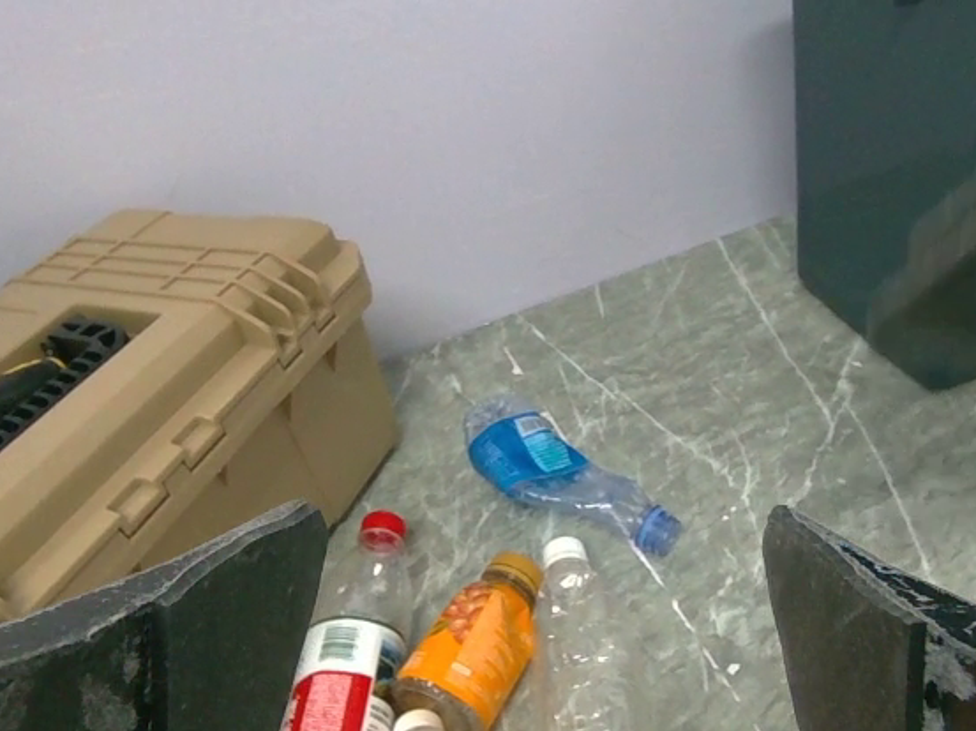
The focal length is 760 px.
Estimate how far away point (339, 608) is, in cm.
48.7
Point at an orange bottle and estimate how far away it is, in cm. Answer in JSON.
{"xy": [468, 661], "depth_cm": 44.0}
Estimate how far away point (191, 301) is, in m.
0.469
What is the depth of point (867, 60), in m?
0.528
